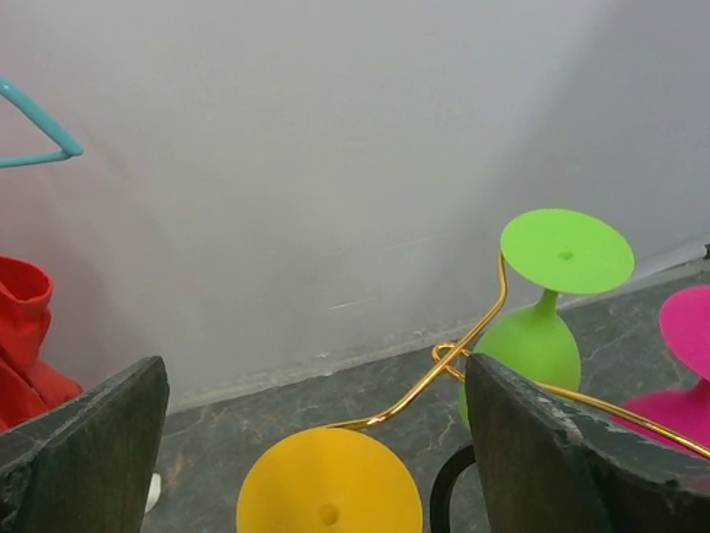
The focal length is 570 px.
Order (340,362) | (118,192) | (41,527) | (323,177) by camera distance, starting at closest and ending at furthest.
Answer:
(41,527) < (118,192) < (323,177) < (340,362)

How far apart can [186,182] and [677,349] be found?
369 millimetres

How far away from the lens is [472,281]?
2.148 ft

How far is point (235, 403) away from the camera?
2.008ft

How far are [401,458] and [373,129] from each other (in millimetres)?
315

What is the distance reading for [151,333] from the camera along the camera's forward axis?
0.54 m

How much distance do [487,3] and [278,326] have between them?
13.89 inches

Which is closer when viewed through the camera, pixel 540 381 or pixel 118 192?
pixel 540 381

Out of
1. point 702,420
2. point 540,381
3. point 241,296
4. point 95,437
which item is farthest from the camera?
point 241,296

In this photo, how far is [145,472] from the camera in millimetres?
125

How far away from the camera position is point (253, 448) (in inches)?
22.23

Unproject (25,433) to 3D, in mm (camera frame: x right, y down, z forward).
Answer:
(-55, 28, 89)

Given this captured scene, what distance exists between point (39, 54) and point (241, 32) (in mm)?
140

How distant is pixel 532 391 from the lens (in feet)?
0.37

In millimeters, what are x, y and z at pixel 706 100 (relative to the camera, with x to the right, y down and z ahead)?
(382, -180, 643)

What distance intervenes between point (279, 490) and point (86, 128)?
0.32m

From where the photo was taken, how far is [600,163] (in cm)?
63.1

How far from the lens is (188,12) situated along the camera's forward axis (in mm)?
399

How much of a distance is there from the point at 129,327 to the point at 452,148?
35.0cm

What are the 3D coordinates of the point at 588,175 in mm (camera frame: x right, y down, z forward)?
(253, -99, 634)

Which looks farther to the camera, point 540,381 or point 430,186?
point 430,186

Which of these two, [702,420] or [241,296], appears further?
[241,296]

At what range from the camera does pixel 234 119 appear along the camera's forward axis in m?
0.45
